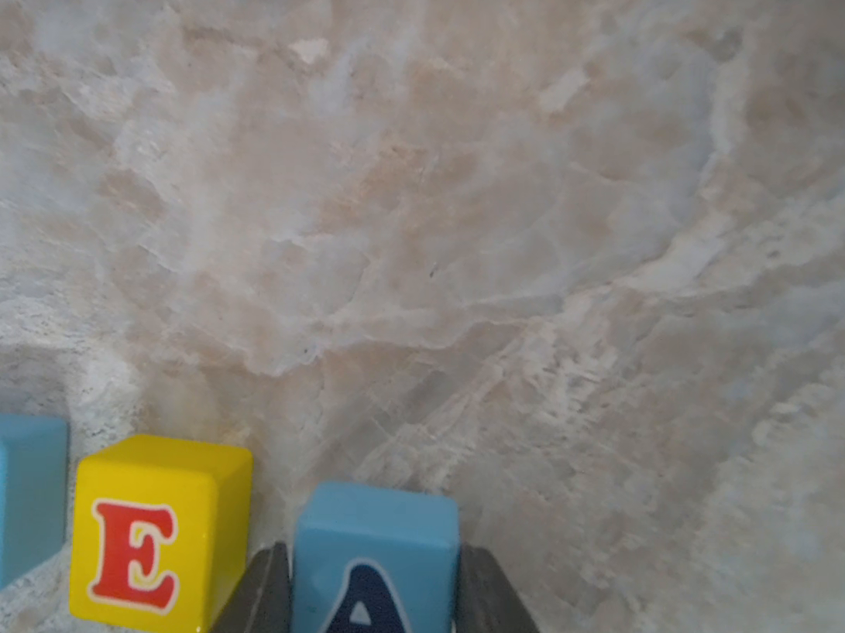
Q1. Gripper-to-yellow block at (163, 491) alignment offset, please.
A1. left: 4.1 centimetres and up: 0.8 centimetres

Q2. What is the depth gap between the gripper fingertips and the yellow block at (163, 491), along the approach direction only?
A2. around 1.0 centimetres

